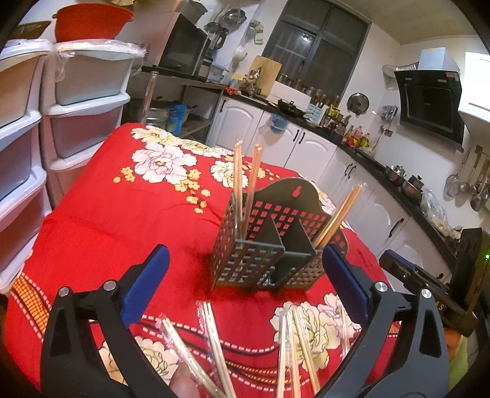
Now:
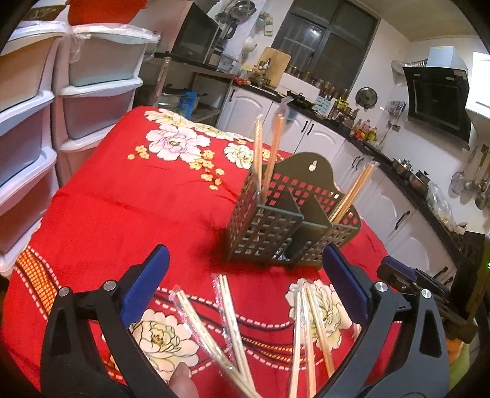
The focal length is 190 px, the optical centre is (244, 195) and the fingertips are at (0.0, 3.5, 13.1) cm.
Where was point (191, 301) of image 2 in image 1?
[177, 328]
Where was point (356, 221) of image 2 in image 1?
[343, 245]
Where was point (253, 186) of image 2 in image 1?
[232, 219]
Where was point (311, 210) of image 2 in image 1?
[295, 236]
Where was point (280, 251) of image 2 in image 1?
[264, 277]
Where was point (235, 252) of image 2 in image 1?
[218, 279]
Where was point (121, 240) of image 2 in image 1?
[108, 269]
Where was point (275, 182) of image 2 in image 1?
[257, 209]
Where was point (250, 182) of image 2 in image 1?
[230, 214]
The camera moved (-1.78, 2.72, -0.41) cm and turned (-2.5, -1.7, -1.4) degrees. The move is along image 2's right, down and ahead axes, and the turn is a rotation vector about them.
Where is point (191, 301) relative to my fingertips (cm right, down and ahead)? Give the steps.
Same point in image 1: (177, 328)
Lens distortion: too large to triangulate
Estimated depth: about 18.6 cm
Right of the camera: about -6.0 cm
Down from the camera: about 12.1 cm
Offset = (right, down, depth) - fingertips = (-6.0, 12.1, 18.6) - (0.0, 3.5, 13.1) = (-6.0, 8.6, 5.5) cm
Between the fingers? no
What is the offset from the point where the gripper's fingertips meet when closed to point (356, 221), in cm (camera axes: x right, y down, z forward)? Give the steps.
Same point in image 1: (343, 245)
Lens distortion: too large to triangulate
Estimated depth: about 25.0 cm
Right of the camera: about 17.1 cm
Down from the camera: about 4.0 cm
Offset = (right, down, depth) - fingertips = (17.1, 4.0, 25.0) - (0.0, 3.5, 13.1) = (17.1, 0.5, 11.9) cm
Between the fingers? no
